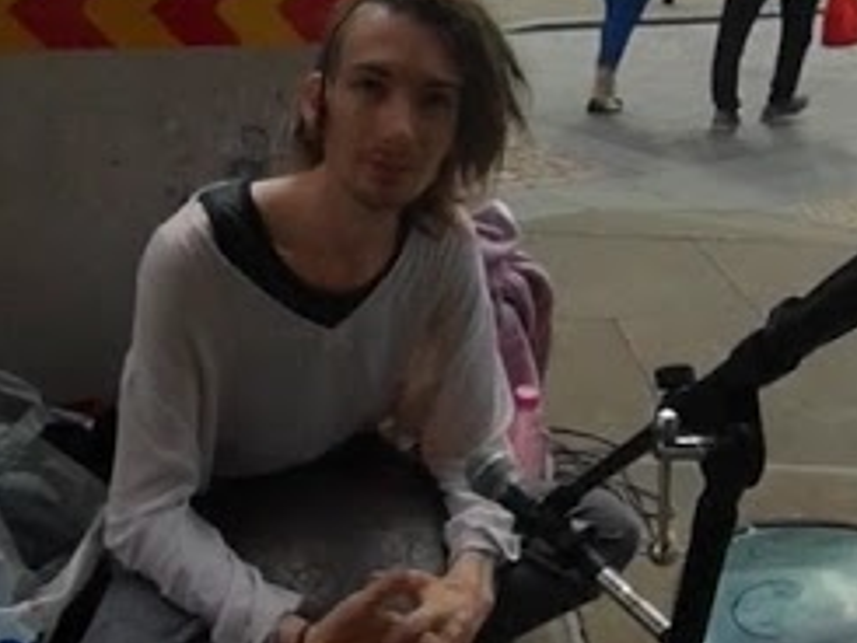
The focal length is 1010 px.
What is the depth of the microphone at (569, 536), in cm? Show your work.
Opposite edges: (471, 473), (670, 618)
True size across the view ≈ 32.1 cm
Apparent size = sqrt((670 - 471)^2 + (618 - 473)^2) = 246 px
Depth = focal length * true size / apparent size = 1010 * 32.1 / 246 = 131.8 cm
